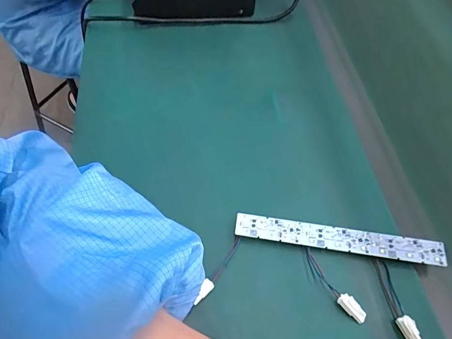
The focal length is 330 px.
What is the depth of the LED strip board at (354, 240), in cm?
32.5
